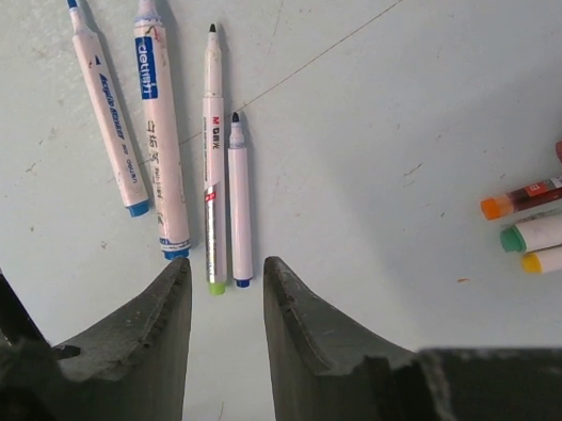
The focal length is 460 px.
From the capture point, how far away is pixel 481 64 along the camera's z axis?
20.6 cm

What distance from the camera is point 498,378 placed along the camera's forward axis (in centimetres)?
3.5

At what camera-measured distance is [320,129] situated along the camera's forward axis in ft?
0.718

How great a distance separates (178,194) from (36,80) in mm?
97

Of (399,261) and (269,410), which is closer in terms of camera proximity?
(399,261)

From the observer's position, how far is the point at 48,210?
24.3 centimetres

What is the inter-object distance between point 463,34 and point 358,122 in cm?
5.5

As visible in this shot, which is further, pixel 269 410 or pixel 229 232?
pixel 269 410

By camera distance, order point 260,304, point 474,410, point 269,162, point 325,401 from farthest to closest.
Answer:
point 260,304 > point 269,162 > point 325,401 > point 474,410

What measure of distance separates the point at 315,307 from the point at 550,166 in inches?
6.38

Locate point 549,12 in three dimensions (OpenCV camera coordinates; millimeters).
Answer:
(108, -81, 198)

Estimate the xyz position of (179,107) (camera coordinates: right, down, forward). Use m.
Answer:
(-0.050, -0.051, 0.222)

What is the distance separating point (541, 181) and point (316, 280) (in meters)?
0.109

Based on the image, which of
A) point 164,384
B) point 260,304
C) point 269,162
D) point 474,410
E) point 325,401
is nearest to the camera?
point 474,410

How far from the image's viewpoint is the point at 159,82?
0.208m

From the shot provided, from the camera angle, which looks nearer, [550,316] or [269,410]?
[550,316]

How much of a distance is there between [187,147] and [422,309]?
0.142 meters

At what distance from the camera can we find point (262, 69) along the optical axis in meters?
0.214

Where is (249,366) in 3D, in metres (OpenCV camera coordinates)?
(-0.018, 0.087, 0.255)

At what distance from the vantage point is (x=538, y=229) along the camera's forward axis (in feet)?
0.693

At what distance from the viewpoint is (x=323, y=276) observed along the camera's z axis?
0.779 feet

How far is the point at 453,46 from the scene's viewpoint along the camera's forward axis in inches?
8.06

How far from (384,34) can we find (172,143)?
10.7 cm
